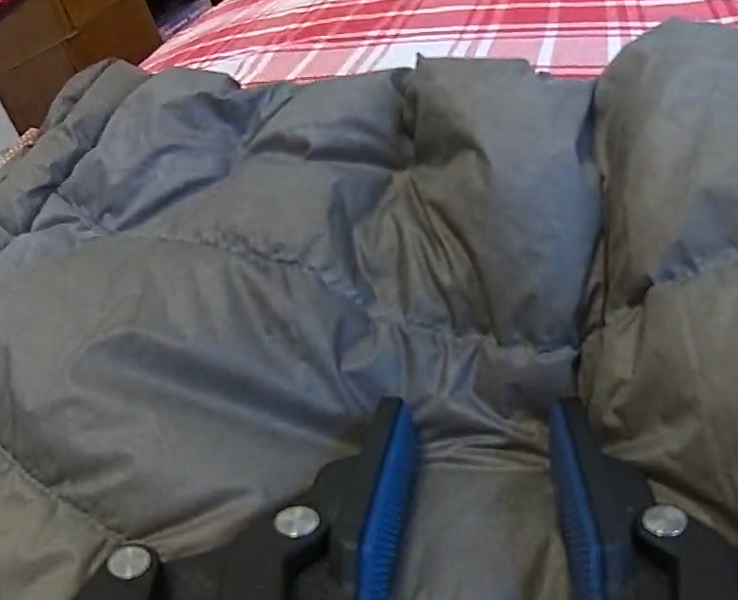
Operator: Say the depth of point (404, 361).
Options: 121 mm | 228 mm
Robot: 121 mm
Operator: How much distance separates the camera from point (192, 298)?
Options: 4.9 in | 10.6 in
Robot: 4.9 in
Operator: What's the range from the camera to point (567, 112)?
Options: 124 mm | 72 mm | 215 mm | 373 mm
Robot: 124 mm
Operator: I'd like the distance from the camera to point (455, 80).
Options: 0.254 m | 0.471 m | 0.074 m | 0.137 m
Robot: 0.137 m
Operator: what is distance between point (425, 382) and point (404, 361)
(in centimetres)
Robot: 0.6 cm
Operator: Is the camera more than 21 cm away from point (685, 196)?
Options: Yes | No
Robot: No
